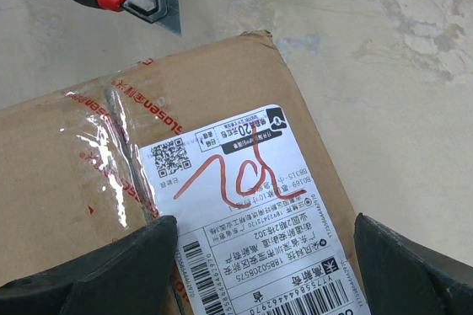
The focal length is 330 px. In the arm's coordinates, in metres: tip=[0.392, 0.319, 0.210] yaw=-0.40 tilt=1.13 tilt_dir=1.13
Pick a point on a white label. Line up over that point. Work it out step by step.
White label: at (260, 253)
Going straight down, the gripper lands at: (260, 226)
Error right in the picture ≈ 0.000 m
Error up in the picture ≈ -0.013 m
Picture right, in the arm's axes = (cos(yaw), sin(yaw)) = (cos(-0.40), sin(-0.40)) = (0.921, -0.389)
Picture up, in the arm's axes = (-sin(yaw), cos(yaw)) = (0.389, 0.921)
Move = error right × picture right + error up × picture up = 0.000 × (0.921, -0.389) + (-0.013) × (0.389, 0.921) = (-0.005, -0.012) m
New position = tip + move = (0.392, 0.319) + (-0.005, -0.012) = (0.387, 0.307) m
Distance to move = √((-0.005)² + (-0.012)²) = 0.013 m
Lined up to begin with (within 0.02 m)? 0.013 < 0.02, so yes
